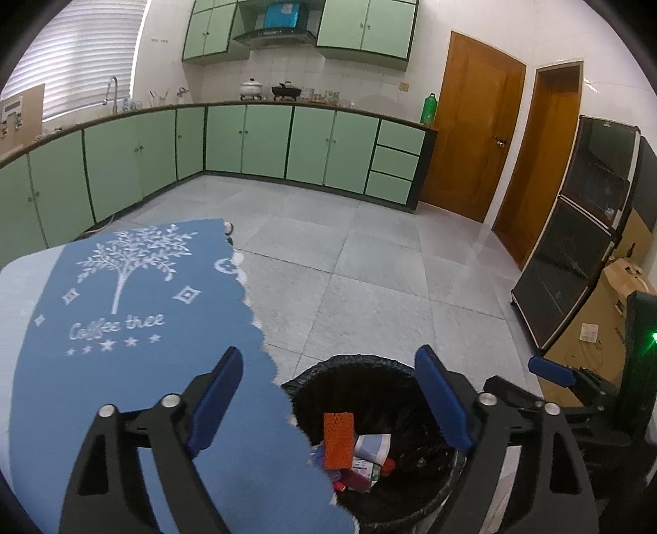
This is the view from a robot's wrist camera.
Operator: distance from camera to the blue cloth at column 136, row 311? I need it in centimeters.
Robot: 21.2 cm
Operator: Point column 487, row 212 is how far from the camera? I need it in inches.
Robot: 90.3 in
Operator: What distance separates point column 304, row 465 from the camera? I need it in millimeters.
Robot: 143 mm
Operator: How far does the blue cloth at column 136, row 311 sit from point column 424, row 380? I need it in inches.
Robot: 10.8 in
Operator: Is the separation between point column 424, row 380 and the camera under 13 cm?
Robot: Yes
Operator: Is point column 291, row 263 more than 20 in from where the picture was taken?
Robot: Yes
